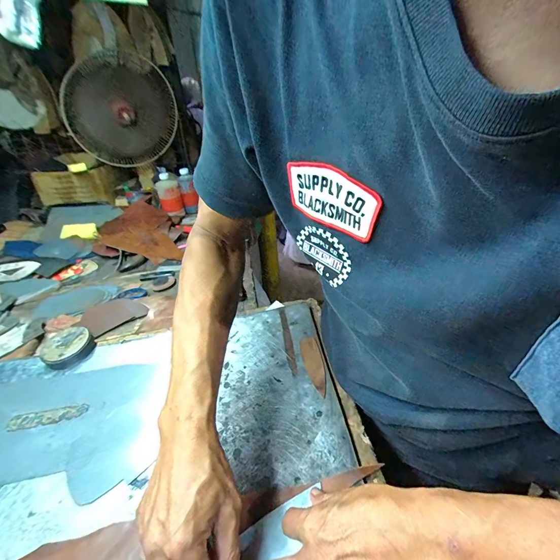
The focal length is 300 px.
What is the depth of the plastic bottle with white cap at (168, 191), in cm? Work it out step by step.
Edge pixels: (162, 172), (176, 216)
True size ≈ 16.2 cm
Size in pixels = √((176 − 162)² + (216 − 172)²) = 46 px
Distance from the camera = focal length × true size / size in pixels = 300 × 16.2 / 46 = 105.7 cm
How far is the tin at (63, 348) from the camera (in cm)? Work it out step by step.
Edge pixels: (40, 360), (92, 334)
True size ≈ 9.9 cm
Size in pixels = √((92 − 40)² + (360 − 334)²) = 58 px
Distance from the camera = focal length × true size / size in pixels = 300 × 9.9 / 58 = 51.2 cm
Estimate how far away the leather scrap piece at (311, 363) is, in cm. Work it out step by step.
Edge pixels: (307, 336), (323, 396)
True size ≈ 8.9 cm
Size in pixels = √((323 − 307)² + (396 − 336)²) = 62 px
Distance from the camera = focal length × true size / size in pixels = 300 × 8.9 / 62 = 43.1 cm
